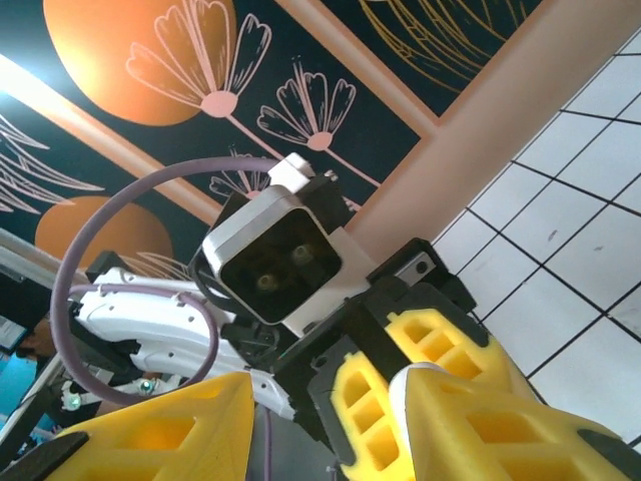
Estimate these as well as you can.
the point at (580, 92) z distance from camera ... 59 cm
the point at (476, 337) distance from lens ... 13 cm
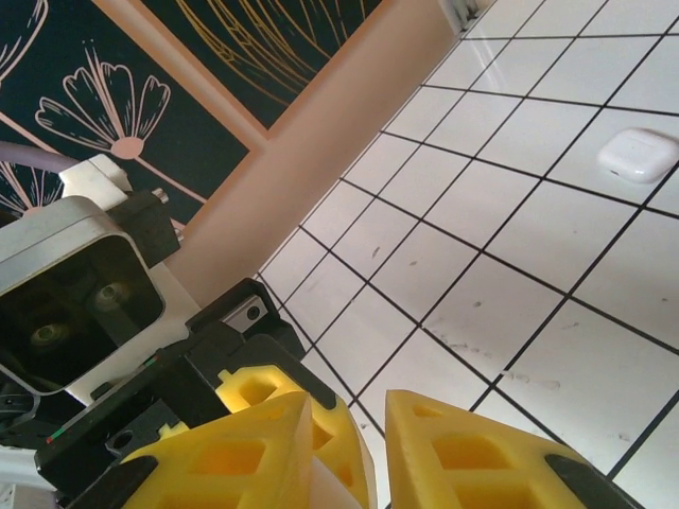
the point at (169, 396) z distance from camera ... 14 cm
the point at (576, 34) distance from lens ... 52 cm
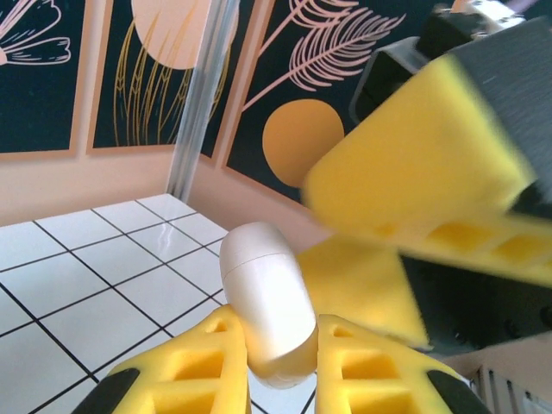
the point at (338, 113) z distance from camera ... 64 cm
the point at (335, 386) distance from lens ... 6 cm
